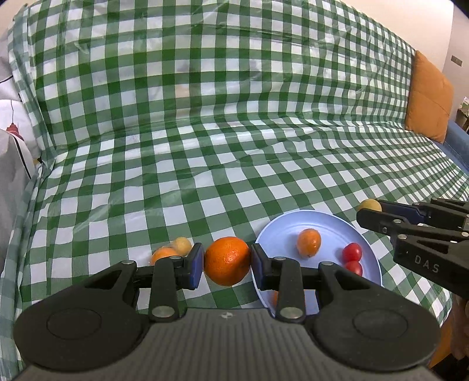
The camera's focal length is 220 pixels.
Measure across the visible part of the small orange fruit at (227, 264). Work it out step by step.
Physical span ≈ 3.4 cm
Opposite edges: (227, 237), (227, 286)
Span in pixels = 286 − 237 = 49 px
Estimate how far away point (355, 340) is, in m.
0.042
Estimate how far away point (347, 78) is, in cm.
56.5
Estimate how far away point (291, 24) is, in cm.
43.3
